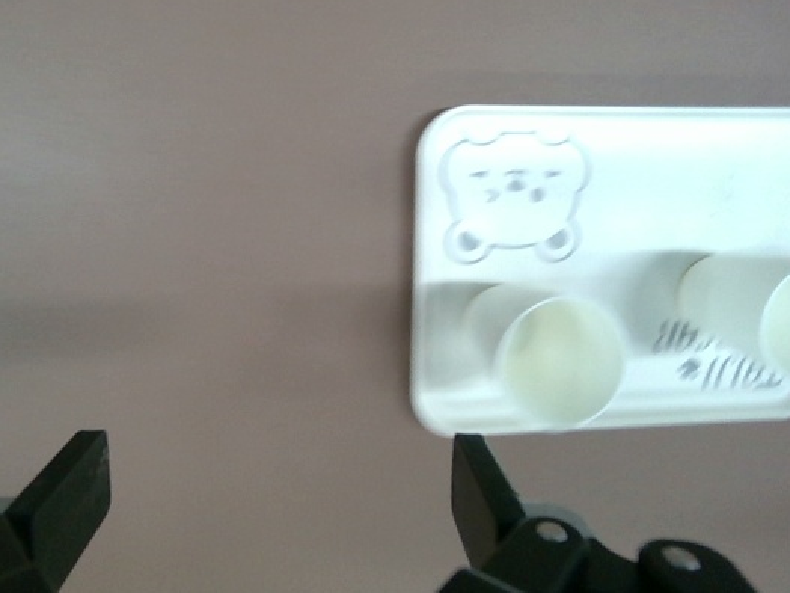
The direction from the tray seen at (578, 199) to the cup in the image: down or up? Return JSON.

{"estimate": "down"}

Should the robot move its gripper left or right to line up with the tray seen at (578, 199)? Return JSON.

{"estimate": "right"}

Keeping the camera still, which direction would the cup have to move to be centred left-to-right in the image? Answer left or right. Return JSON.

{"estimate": "left"}

